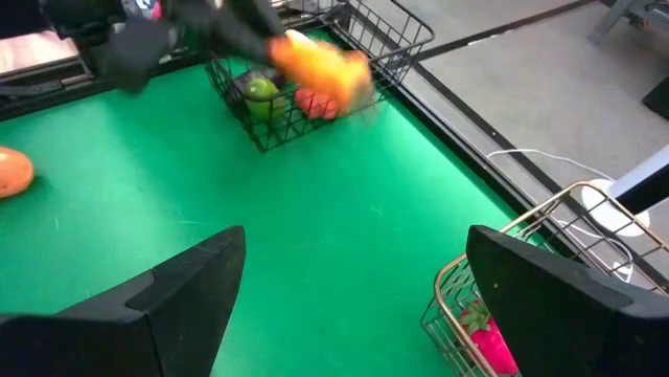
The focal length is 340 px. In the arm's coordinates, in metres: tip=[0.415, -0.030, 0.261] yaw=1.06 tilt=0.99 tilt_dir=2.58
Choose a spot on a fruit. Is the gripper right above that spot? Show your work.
Fruit: pixel (17, 172)
Going straight down, the gripper lands at: (326, 369)
Error right in the picture ≈ -0.345 m
Error up in the picture ≈ 0.182 m
Picture right, in the arm's axes = (cos(yaw), sin(yaw)) = (cos(1.06), sin(1.06)) = (0.489, 0.872)
Picture up, in the arm's axes = (-sin(yaw), cos(yaw)) = (-0.872, 0.489)
Move = error right * picture right + error up * picture up = -0.345 * (0.489, 0.872) + 0.182 * (-0.872, 0.489) = (-0.327, -0.212) m
Goal = tip + move = (0.415, -0.030) + (-0.327, -0.212) = (0.088, -0.242) m
Length of the move = sqrt((-0.327)^2 + (-0.212)^2) = 0.390 m
Lined up (within 0.02 m)? 0.390 >= 0.02, so no
